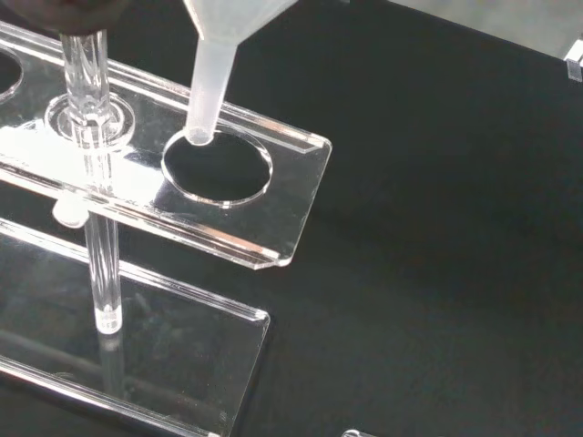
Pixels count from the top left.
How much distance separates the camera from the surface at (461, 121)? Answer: 23.7 inches
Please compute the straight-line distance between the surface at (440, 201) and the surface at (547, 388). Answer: 7.2 inches
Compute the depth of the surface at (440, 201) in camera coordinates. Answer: 20.4 inches
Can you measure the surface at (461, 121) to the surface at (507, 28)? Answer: 10.8 inches
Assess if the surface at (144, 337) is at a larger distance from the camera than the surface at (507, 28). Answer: No
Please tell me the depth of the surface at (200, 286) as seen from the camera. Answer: 16.1 inches
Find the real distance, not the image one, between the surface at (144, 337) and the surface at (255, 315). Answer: 3.1 inches
